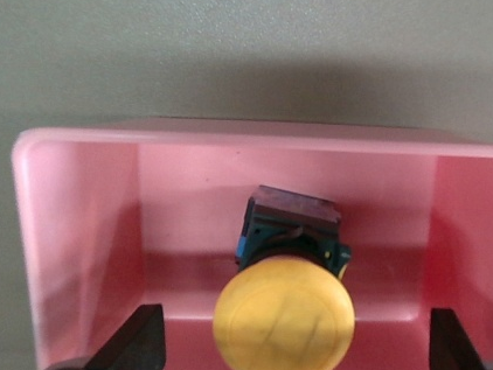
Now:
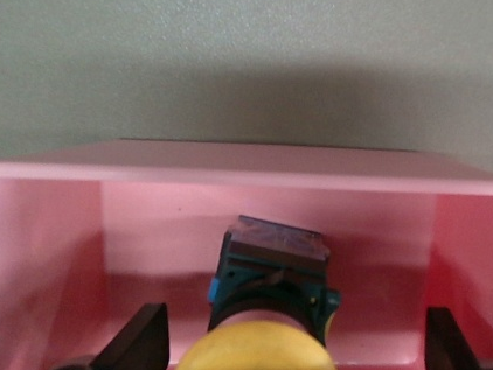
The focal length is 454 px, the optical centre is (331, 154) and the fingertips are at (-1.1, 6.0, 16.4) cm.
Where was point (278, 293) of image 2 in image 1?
[299, 245]
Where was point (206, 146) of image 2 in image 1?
[234, 121]
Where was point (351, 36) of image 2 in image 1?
[364, 26]
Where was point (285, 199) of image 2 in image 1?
[300, 169]
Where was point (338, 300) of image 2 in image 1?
[349, 254]
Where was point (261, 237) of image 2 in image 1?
[280, 202]
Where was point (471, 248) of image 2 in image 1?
[464, 209]
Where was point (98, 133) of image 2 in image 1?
[142, 115]
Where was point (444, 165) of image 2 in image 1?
[443, 135]
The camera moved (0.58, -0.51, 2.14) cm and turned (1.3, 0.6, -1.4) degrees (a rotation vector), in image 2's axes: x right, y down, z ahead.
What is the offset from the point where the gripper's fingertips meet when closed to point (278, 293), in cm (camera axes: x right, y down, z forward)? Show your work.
Match in image 1: (299, 245)
Lens distortion: small
Without the rotation = (299, 245) rotated by (-1.3, -0.6, 1.4) degrees = (292, 255)
Parallax in y = 255 - 293 = -38 px
Pixels from centre = 255 - 154 = 101 px
Depth = (focal length × move down - pixels from centre × move ahead) / parallax = (454 × (-0.51) - 101 × 2.14) / (-38) = (-231.54 - 216.14) / (-38) = -447.68 / (-38) = 11.8 cm
Right of the camera = (x - centre x) × depth / focal length = (278 - 331) × 11.8 / 454 = -1.4 cm
Down from the camera = (y - centre y) × depth / focal length = (293 - 154) × 11.8 / 454 = 3.6 cm
From the fingertips = (right, down, depth) - fingertips = (-1.4, 3.6, 11.8) - (-1.1, 6.0, 16.4) = (-0.3, -2.4, -4.6) cm
Between the fingers? no
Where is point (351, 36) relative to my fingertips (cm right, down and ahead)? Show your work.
Match in image 1: (364, 26)
Lens distortion: small, but there's too little parallax to triangulate reliably
Depth by eye ≈ 16.4 cm
Right of the camera = (x - centre x) × depth / focal length = (351 - 331) × 16.4 / 454 = 0.7 cm
Down from the camera = (y - centre y) × depth / focal length = (36 - 154) × 16.4 / 454 = -4.3 cm
From the fingertips = (right, down, depth) - fingertips = (0.7, -4.3, 16.4) - (-1.1, 6.0, 16.4) = (1.8, -10.3, 0.0) cm
Between the fingers? no
